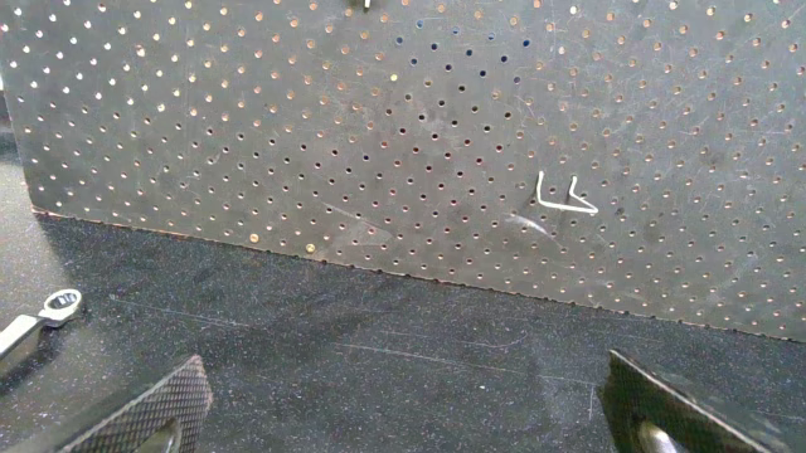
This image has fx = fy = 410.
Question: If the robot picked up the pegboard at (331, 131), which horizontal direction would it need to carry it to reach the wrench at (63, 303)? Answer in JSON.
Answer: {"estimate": "left"}

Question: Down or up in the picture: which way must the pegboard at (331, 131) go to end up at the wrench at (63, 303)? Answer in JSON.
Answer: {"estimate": "down"}

